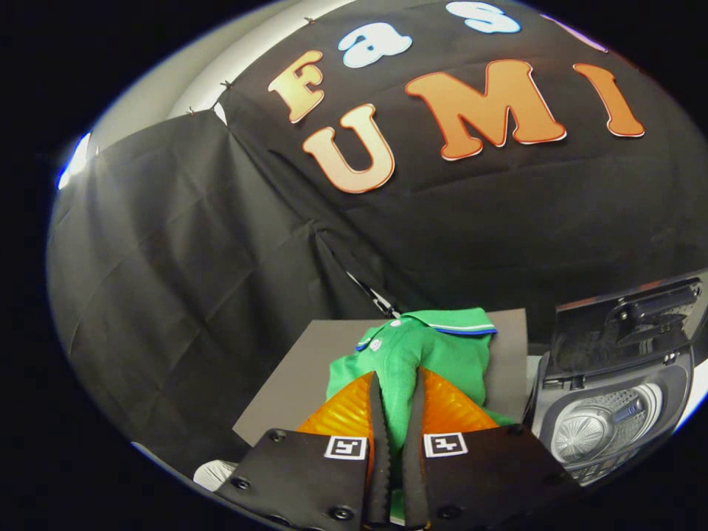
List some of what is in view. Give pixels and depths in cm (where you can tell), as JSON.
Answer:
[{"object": "washing machine", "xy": [607, 420]}, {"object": "grey table", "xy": [293, 369], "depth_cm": 37.7}, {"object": "green shirt", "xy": [427, 354]}]

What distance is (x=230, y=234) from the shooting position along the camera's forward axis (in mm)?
905

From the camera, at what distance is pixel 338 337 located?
41.6 centimetres

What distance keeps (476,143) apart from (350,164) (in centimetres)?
43.3

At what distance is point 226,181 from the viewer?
2.934ft

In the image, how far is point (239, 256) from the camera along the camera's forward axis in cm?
92.0

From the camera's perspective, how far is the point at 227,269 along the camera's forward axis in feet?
2.931

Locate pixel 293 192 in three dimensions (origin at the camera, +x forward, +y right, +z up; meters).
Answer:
(0.997, -0.276, 0.362)

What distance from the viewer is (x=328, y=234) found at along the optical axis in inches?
41.96

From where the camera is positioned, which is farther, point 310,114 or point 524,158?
point 310,114

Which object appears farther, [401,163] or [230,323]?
[230,323]

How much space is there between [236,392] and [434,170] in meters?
1.242

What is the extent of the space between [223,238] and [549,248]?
121.8 cm

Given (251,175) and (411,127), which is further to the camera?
(251,175)

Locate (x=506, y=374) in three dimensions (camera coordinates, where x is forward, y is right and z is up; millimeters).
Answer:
(185, 150, -128)

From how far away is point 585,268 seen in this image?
0.551 metres

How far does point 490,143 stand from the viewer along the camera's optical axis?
511mm

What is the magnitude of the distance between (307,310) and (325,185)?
60.5 centimetres
